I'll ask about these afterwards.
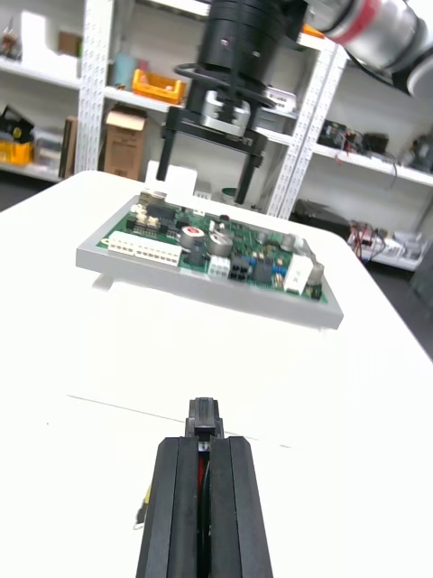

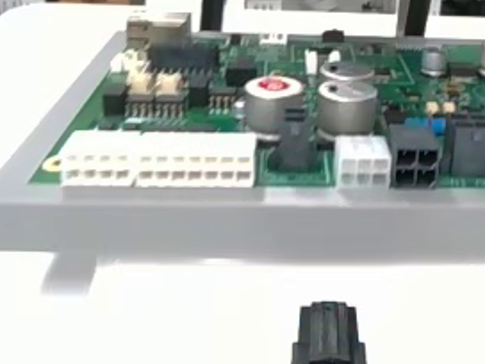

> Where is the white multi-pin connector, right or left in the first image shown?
Left.
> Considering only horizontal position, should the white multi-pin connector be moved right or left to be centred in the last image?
Left.
